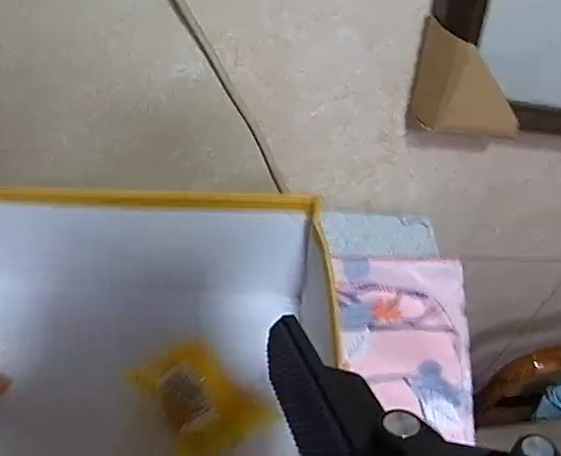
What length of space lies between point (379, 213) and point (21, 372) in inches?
14.64

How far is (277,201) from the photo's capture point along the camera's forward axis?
336mm

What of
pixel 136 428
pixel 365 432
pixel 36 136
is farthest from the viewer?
pixel 36 136

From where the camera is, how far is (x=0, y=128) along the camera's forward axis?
421 mm

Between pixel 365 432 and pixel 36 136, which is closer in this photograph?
pixel 365 432

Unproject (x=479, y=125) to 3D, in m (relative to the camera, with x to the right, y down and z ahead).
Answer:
(0.164, -0.077, 0.378)

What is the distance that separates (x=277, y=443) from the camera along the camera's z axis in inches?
13.41

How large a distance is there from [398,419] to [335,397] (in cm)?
1.4

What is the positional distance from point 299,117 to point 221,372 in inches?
8.72

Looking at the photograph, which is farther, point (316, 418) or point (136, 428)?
point (136, 428)

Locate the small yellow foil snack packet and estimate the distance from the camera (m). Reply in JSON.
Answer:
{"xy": [196, 404], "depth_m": 0.317}

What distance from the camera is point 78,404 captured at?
336mm

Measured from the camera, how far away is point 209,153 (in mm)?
457

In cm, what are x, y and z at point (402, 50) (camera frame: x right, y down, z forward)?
(10.6, -13.9, 38.6)

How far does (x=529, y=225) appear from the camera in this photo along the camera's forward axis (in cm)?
54.8

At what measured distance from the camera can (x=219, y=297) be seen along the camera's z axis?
0.414 meters

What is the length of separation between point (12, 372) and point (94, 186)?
0.700 ft

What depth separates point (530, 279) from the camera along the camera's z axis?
0.626 meters
